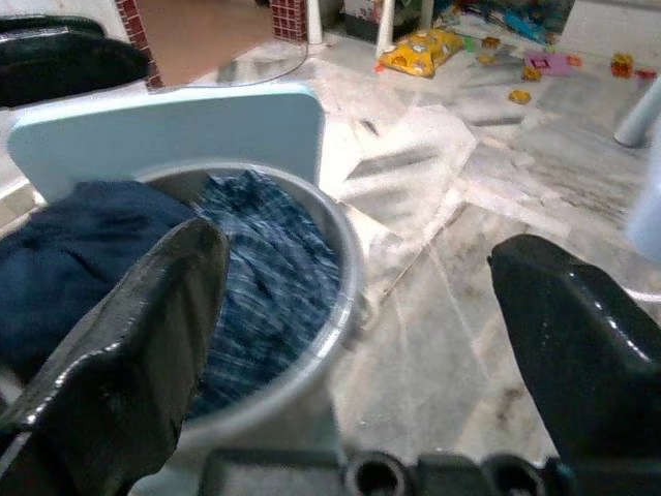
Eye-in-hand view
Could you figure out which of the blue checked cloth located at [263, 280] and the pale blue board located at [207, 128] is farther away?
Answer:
the pale blue board
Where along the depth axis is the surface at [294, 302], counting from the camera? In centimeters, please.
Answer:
approximately 41.3 centimeters
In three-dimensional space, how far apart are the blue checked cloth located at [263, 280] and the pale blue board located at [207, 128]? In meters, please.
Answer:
approximately 0.243 meters
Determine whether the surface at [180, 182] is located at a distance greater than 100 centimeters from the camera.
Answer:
no
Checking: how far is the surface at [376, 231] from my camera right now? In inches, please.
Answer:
approximately 48.2 inches
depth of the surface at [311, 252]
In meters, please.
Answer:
approximately 0.463 meters
